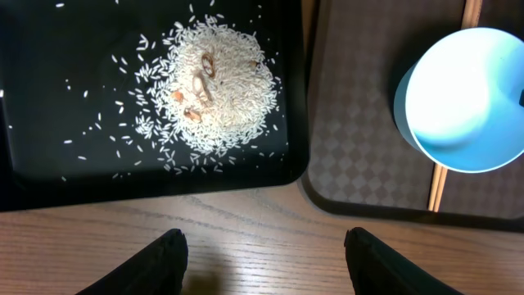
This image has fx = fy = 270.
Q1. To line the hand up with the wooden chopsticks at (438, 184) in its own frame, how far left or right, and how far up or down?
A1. right: 18.7 cm / down: 8.7 cm

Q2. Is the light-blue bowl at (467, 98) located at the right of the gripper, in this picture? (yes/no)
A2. yes

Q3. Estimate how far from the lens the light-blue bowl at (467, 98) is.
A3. ~26.8 cm

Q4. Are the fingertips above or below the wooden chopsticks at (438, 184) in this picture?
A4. below

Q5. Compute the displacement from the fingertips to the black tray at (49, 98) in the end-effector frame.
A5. left: 19.2 cm / up: 0.8 cm / forward: 16.0 cm

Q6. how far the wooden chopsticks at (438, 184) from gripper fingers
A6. ~26.5 cm

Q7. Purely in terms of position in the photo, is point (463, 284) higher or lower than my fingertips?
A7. lower

